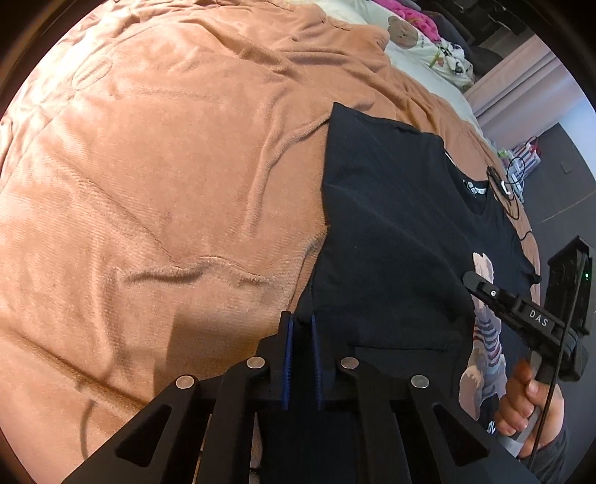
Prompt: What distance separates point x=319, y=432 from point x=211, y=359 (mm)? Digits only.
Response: 73

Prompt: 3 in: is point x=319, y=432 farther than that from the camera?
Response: yep

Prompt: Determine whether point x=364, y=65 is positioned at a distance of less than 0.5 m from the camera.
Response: yep

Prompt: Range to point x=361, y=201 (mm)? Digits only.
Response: 168

